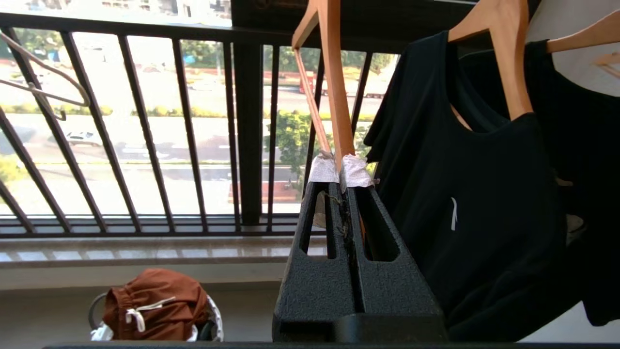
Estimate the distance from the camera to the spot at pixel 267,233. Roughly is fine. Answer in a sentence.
The image puts the spot at pixel 267,233 at a depth of 1.4 m.

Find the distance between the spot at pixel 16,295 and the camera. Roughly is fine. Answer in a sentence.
In this image, the depth of the spot at pixel 16,295 is roughly 1.4 m.

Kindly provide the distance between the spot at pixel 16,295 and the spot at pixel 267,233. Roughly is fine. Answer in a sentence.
Taking depth into account, the spot at pixel 16,295 and the spot at pixel 267,233 are 1.1 m apart.

